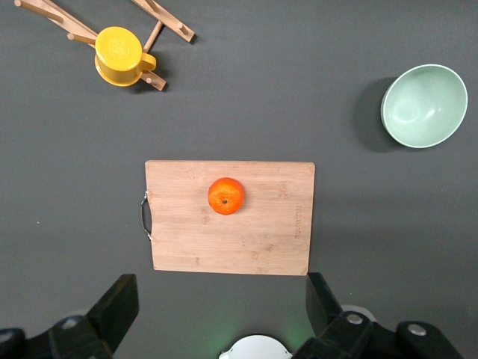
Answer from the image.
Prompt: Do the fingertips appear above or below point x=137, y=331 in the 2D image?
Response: Above.

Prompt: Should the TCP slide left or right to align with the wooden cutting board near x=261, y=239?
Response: right

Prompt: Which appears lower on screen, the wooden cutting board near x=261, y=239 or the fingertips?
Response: The fingertips.

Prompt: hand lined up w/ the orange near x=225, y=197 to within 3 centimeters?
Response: Yes.

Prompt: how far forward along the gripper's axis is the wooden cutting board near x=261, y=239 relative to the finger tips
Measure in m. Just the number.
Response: 0.42

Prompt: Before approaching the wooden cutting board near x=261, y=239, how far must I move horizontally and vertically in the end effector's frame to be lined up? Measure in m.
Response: right 0.05; down 0.09

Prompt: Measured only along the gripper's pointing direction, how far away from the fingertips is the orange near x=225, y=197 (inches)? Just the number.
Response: 14

